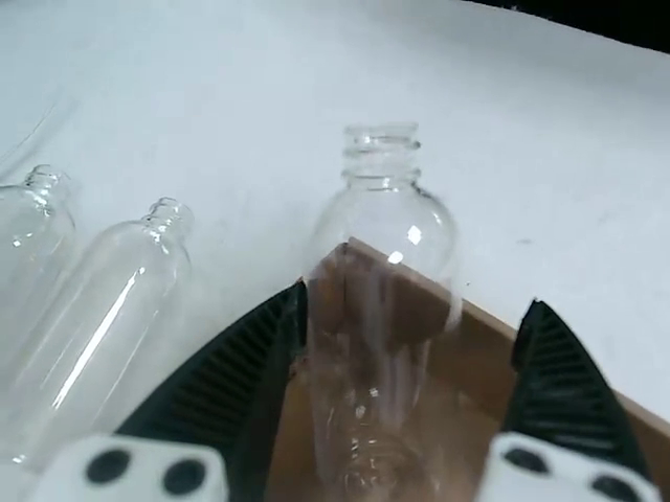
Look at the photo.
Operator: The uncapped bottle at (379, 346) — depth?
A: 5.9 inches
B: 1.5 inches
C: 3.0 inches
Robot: A
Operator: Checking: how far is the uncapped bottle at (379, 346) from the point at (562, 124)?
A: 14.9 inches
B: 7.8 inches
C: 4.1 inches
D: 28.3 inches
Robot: B
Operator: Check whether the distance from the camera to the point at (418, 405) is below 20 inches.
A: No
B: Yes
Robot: B
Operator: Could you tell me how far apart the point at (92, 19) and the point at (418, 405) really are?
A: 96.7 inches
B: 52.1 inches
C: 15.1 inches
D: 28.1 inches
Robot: C
